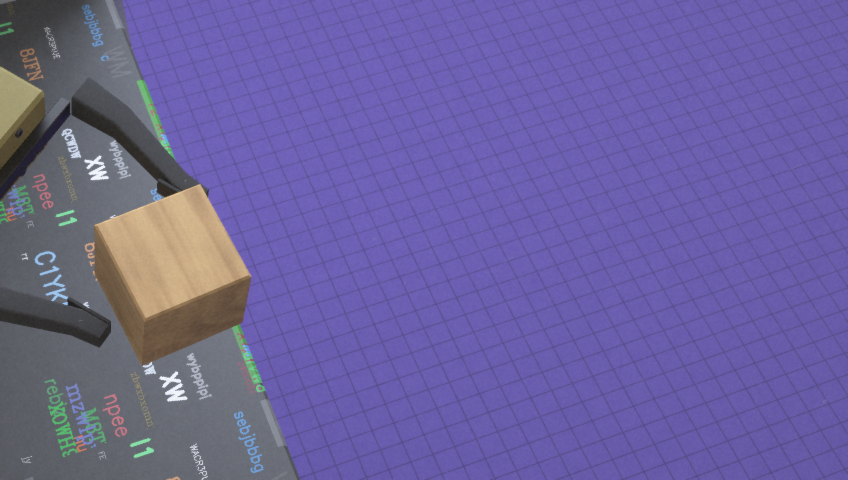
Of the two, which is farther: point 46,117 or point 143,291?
point 46,117

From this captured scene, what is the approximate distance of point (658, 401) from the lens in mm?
1688

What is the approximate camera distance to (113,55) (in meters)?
1.108

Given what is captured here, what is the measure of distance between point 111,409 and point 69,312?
211mm

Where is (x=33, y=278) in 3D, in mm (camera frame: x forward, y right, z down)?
(993, -254, 25)

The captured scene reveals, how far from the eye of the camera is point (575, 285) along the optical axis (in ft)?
5.830

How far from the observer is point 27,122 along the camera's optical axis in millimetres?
769

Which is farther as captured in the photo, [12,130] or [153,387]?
[153,387]

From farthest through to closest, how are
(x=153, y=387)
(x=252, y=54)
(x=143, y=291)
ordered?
(x=252, y=54)
(x=153, y=387)
(x=143, y=291)

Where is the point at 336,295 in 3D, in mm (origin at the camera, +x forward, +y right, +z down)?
(1763, -101, 64)

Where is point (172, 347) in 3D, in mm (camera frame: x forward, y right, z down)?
(769, -127, 54)

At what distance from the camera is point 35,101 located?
76.8 cm

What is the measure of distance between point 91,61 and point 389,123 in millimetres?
835

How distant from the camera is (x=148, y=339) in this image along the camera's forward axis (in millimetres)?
744

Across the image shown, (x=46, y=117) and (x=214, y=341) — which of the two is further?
(x=214, y=341)

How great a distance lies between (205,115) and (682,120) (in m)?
0.601

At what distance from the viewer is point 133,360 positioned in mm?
959

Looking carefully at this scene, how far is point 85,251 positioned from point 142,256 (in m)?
0.284

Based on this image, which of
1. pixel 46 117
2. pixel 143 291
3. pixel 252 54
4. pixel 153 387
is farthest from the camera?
pixel 252 54

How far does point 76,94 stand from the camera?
2.600 feet

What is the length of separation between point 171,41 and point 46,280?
3.413ft

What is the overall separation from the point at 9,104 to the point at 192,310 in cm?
14.1

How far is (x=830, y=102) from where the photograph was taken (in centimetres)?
194.9
